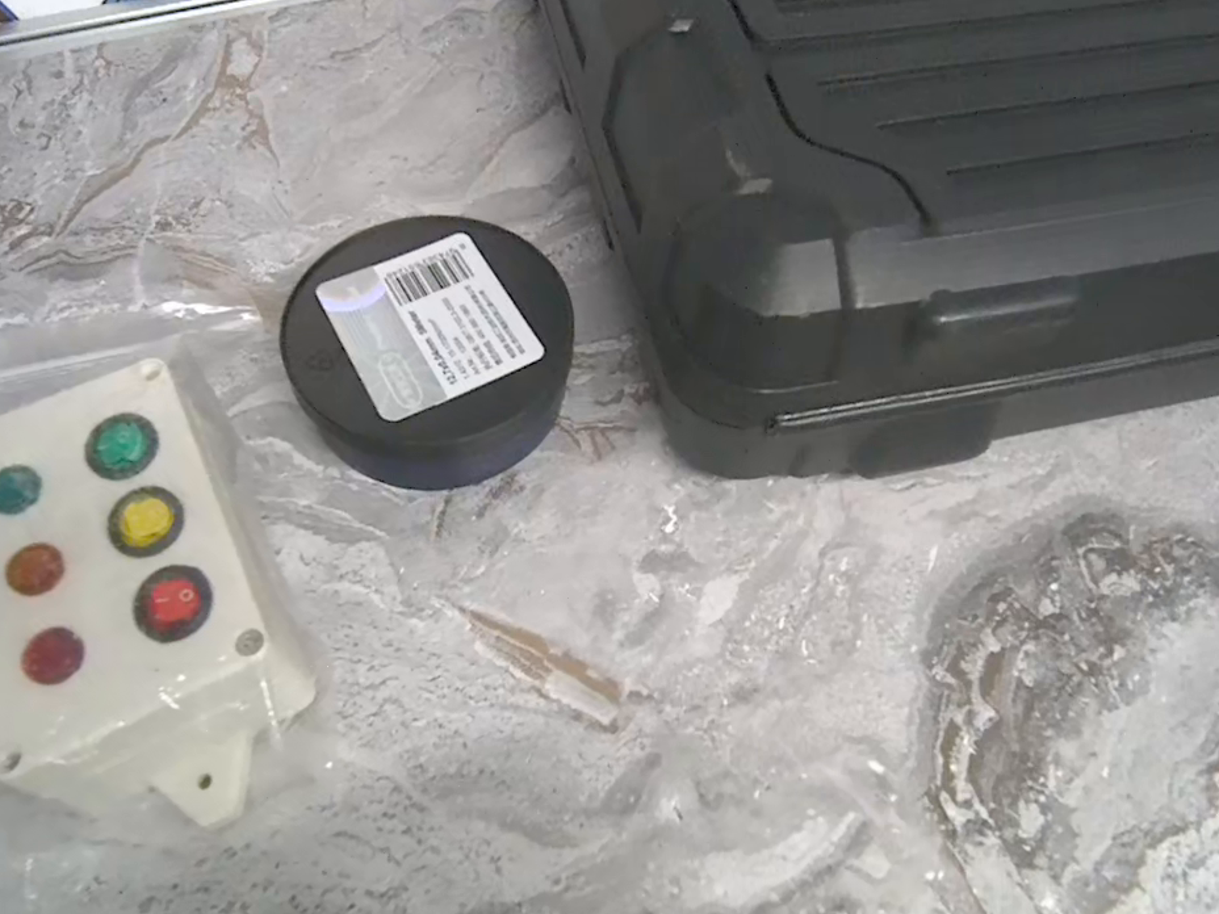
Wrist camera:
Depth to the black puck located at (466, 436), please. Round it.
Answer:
23 centimetres.
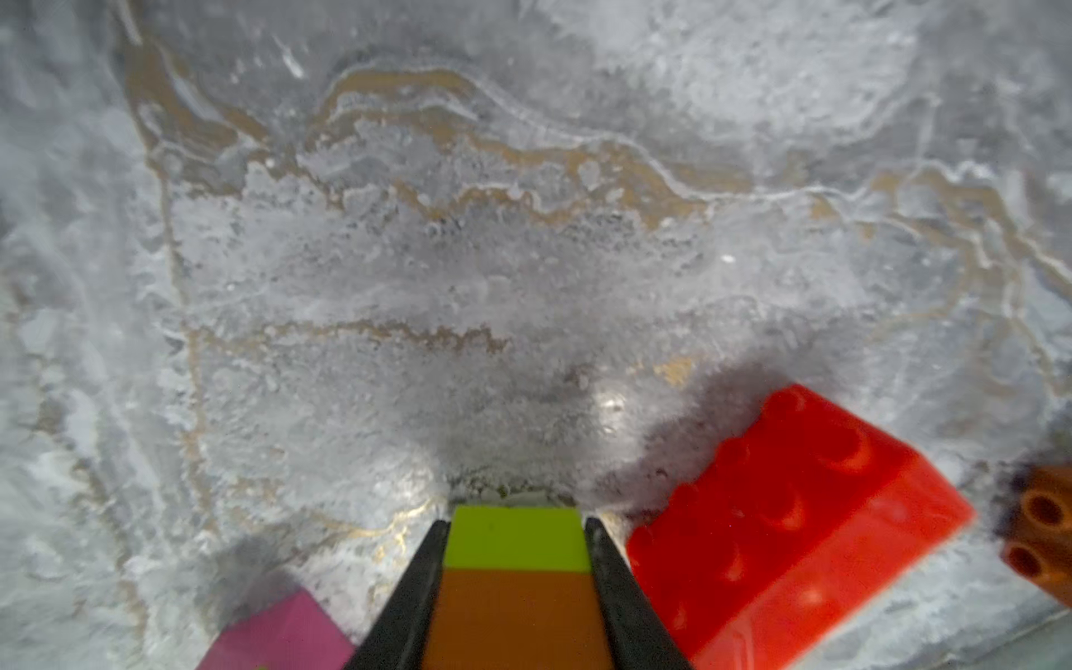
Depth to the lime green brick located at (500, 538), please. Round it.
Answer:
8 centimetres.
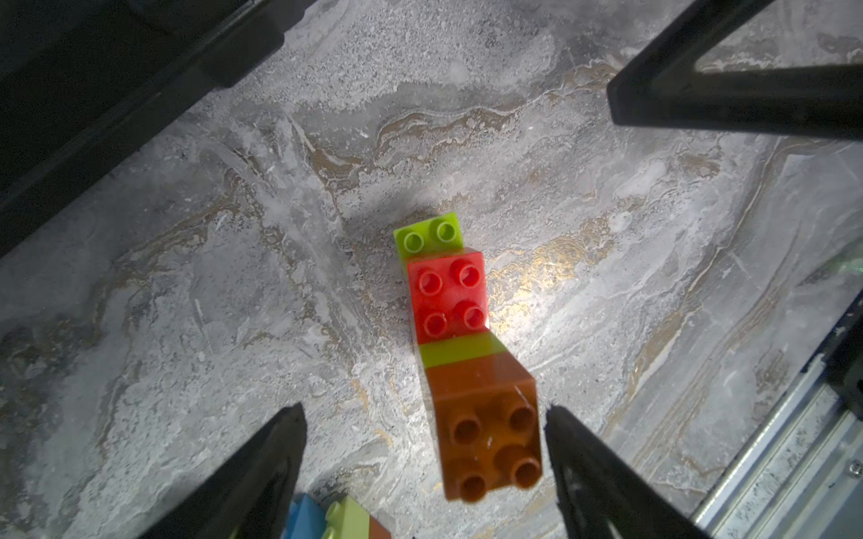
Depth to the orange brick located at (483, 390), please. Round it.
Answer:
9 centimetres.
